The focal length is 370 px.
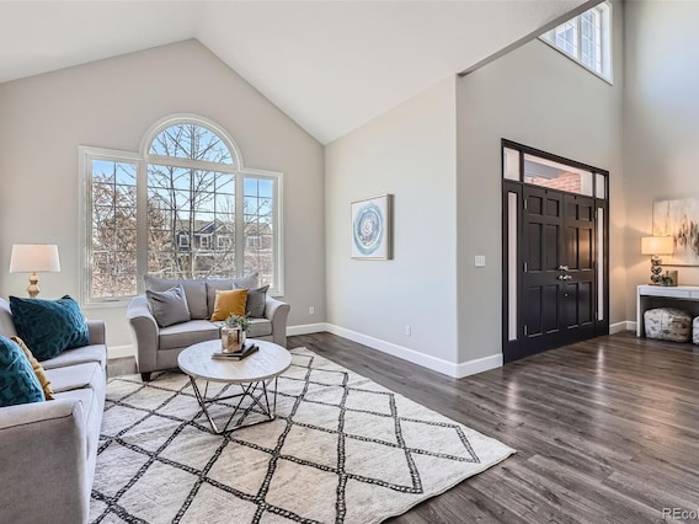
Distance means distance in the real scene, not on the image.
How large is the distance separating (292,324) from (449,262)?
108 inches

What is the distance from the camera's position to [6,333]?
2298 mm

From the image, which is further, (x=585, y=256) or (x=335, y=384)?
(x=585, y=256)

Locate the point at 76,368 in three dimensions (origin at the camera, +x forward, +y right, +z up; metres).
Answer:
(2.30, -1.71, -0.67)

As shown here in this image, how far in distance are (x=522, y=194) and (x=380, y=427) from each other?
3102mm

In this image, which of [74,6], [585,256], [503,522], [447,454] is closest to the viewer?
[503,522]

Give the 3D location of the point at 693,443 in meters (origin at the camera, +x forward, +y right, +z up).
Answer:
(2.31, 2.17, -1.14)

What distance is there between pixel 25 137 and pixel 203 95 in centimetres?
201

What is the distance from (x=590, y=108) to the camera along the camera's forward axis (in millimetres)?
5308

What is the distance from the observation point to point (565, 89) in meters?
4.88

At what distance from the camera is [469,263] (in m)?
3.69

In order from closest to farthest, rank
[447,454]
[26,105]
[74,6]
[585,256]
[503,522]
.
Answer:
[503,522] → [447,454] → [74,6] → [26,105] → [585,256]

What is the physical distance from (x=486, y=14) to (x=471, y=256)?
2.08m

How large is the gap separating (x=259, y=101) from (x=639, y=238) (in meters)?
6.21

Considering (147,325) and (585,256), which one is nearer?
(147,325)

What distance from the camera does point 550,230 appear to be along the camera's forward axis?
458 centimetres

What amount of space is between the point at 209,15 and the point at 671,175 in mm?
6734

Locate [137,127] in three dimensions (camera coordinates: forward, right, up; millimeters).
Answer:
(4440, -2578, 1637)

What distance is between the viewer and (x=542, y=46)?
4523 mm

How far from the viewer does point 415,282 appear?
4.10 metres

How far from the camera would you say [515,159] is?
164 inches

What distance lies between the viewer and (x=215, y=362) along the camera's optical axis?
258 centimetres

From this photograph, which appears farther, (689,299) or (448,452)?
(689,299)
